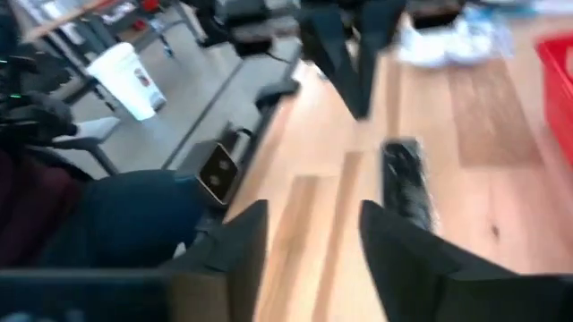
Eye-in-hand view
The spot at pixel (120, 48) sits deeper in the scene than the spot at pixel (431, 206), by 7.9 feet.
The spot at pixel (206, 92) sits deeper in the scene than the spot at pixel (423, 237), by 8.6 feet.
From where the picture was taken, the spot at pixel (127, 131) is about 9.0 feet away.
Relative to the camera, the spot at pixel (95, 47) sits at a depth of 9.5 feet.
